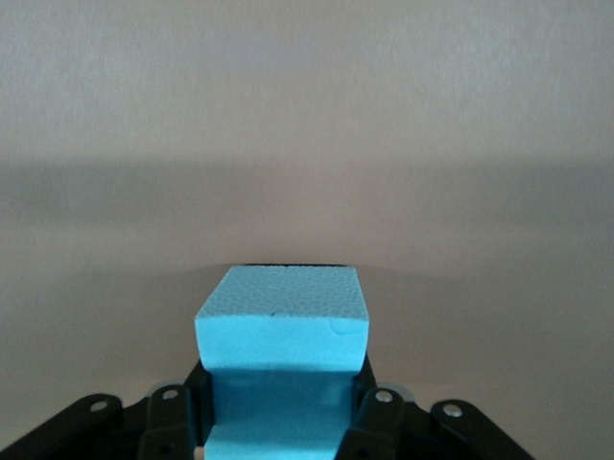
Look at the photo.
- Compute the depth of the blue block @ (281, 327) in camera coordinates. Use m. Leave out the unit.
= 0.121
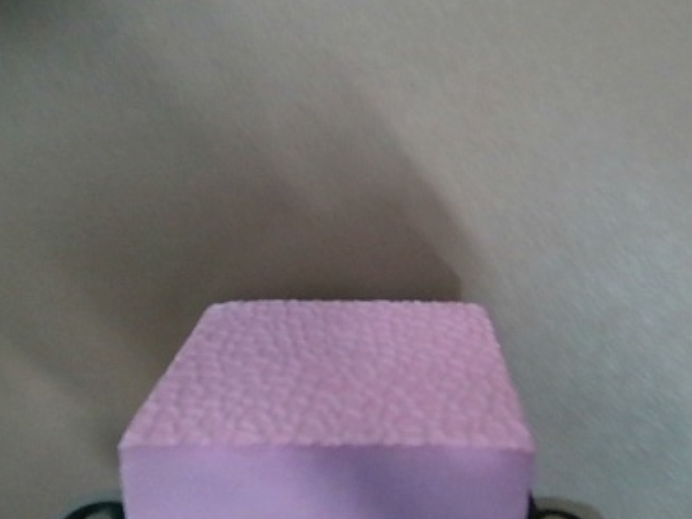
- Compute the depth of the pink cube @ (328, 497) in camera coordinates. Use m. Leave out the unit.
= 0.107
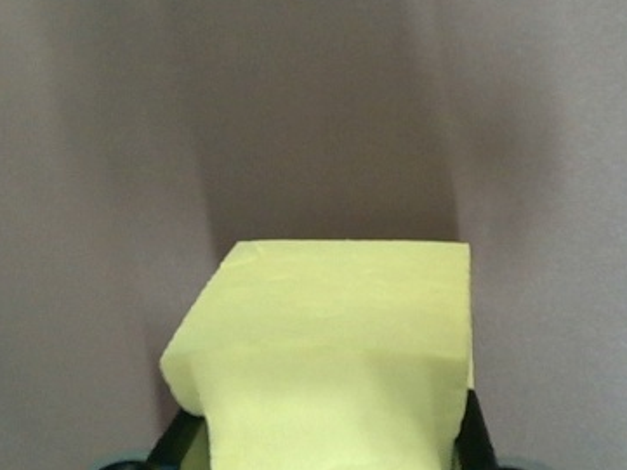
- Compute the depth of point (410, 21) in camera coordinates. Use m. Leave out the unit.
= 0.175
